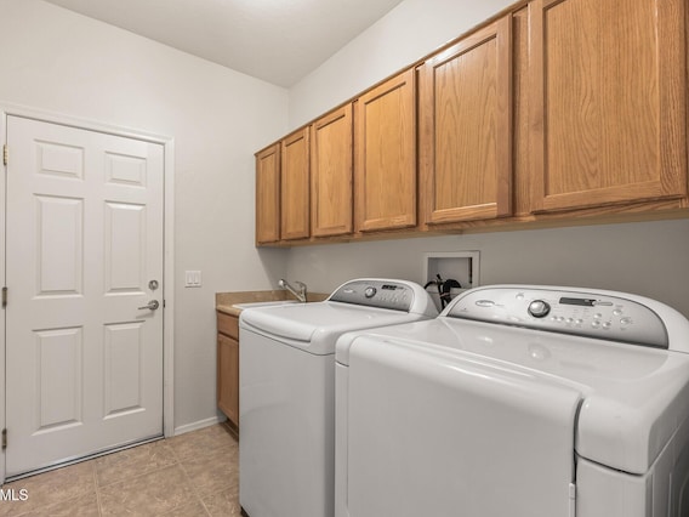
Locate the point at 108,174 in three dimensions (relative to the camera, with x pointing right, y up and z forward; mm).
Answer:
(-1482, 530, 2137)

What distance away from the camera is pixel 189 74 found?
246 cm

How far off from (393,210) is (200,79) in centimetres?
189

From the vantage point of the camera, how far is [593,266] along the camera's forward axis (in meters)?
1.33

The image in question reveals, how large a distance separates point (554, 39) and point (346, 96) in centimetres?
149

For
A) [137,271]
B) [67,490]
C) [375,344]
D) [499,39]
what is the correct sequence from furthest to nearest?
1. [137,271]
2. [67,490]
3. [499,39]
4. [375,344]

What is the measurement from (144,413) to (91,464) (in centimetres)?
36

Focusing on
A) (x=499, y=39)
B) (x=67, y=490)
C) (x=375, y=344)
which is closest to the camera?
(x=375, y=344)

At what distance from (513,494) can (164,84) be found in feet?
9.23

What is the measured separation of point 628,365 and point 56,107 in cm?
280

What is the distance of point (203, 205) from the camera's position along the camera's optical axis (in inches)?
99.1

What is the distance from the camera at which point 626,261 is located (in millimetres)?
1256

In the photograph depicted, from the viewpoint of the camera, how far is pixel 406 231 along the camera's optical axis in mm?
1606

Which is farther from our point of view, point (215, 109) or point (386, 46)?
point (215, 109)

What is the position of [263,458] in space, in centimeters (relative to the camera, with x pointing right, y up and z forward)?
(-33, -80, 140)

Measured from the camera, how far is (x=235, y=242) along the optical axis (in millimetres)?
2671

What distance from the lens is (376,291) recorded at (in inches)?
71.2

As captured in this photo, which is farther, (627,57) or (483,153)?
(483,153)

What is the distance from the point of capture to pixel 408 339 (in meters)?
1.02

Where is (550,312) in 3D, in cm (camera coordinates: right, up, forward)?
(65, -17, 115)

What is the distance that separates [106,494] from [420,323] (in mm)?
1825

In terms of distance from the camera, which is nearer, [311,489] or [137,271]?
[311,489]

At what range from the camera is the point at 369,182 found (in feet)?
5.75
